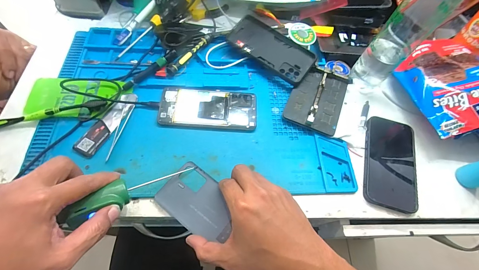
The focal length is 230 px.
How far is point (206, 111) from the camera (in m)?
0.373
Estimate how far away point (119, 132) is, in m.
0.344
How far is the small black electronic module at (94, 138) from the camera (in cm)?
34.0
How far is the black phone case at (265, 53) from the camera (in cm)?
42.7
